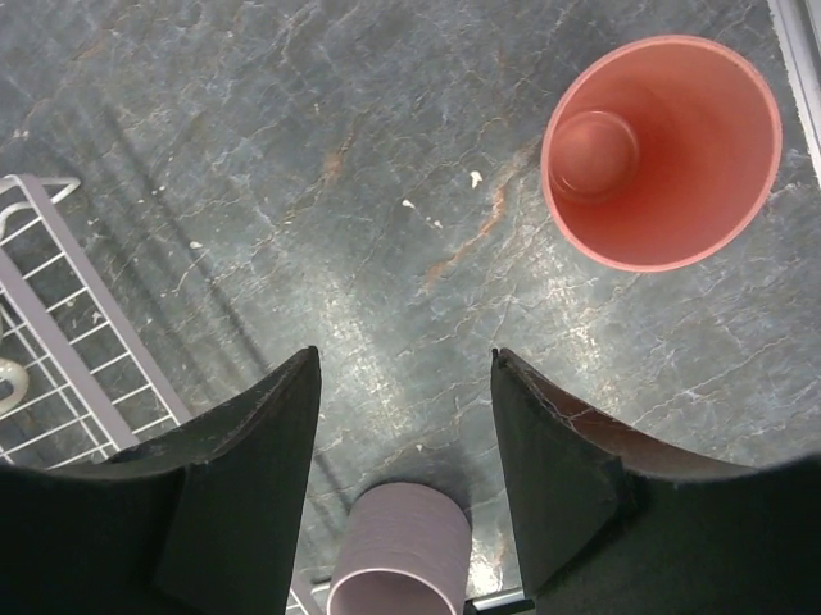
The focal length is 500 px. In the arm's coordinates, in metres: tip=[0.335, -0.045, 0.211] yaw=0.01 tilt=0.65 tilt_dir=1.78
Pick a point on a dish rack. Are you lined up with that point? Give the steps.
Dish rack: pixel (98, 397)
Going straight down, the gripper lands at: (449, 260)
Offset right in the image ~ -0.198 m
Offset up in the image ~ -0.071 m
Image right, in the arm's axes = (cos(yaw), sin(yaw)) = (cos(0.01), sin(0.01)) = (1.000, 0.010)
Image up, in the arm's axes = (-sin(yaw), cos(yaw)) = (-0.010, 1.000)
Move = offset right * image right + offset up * image up = -0.198 * (1.000, 0.010) + (-0.071) * (-0.010, 1.000) = (-0.197, -0.073) m
Target = tip + move = (0.335, -0.045) + (-0.197, -0.073) = (0.138, -0.118) m
Length of the move = sqrt((-0.197)**2 + (-0.073)**2) = 0.210 m
Lined up (within 0.02 m)? 0.210 >= 0.02, so no
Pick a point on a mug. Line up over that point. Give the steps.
Mug: pixel (13, 372)
Going straight down, the gripper lands at: (449, 260)
Offset right in the image ~ -0.301 m
Offset up in the image ~ -0.077 m
Image right, in the arm's axes = (cos(yaw), sin(yaw)) = (cos(0.01), sin(0.01)) = (1.000, 0.010)
Image up, in the arm's axes = (-sin(yaw), cos(yaw)) = (-0.010, 1.000)
Move = offset right * image right + offset up * image up = -0.301 * (1.000, 0.010) + (-0.077) * (-0.010, 1.000) = (-0.300, -0.080) m
Target = tip + move = (0.335, -0.045) + (-0.300, -0.080) = (0.035, -0.125) m
Length of the move = sqrt((-0.300)**2 + (-0.080)**2) = 0.310 m
Lined up to begin with (within 0.02 m)? 0.310 >= 0.02, so no
